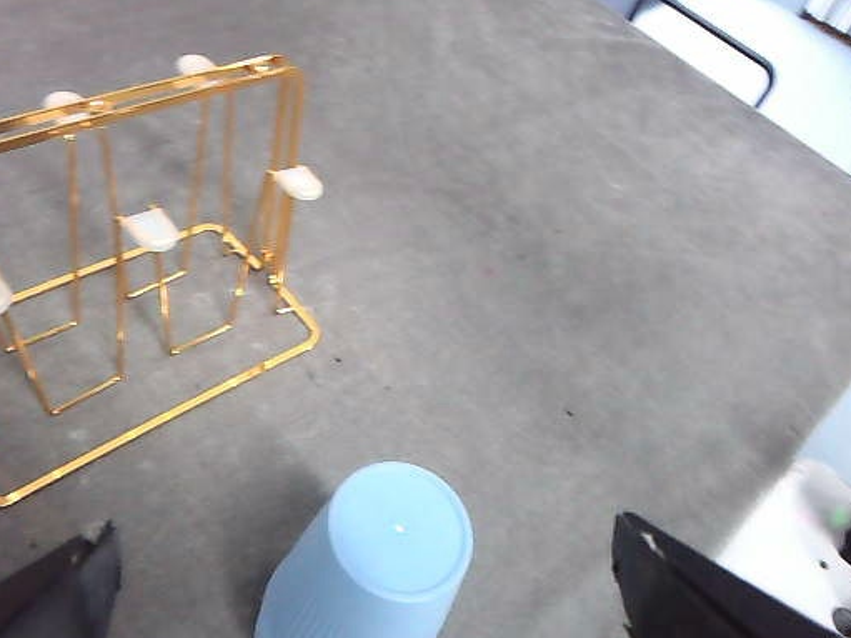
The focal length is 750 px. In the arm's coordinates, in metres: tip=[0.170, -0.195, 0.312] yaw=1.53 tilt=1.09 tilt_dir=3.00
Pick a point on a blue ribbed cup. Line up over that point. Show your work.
Blue ribbed cup: at (358, 600)
Going straight down, the gripper lands: below the picture
Offset right in the picture: about 0.025 m
Offset up in the picture: about 0.064 m
Picture right, in the arm's axes = (cos(yaw), sin(yaw)) = (cos(1.53), sin(1.53)) = (0.041, 0.999)
Picture up, in the arm's axes = (-sin(yaw), cos(yaw)) = (-0.999, 0.041)
Move = offset right * picture right + offset up * picture up = 0.025 * (0.041, 0.999) + 0.064 * (-0.999, 0.041) = (-0.063, 0.028) m
Goal = tip + move = (0.170, -0.195) + (-0.063, 0.028) = (0.107, -0.167) m
Distance to move = sqrt((-0.063)^2 + 0.028^2) = 0.069 m
Lined up before the move (within 0.02 m)? 0.069 >= 0.02, so no
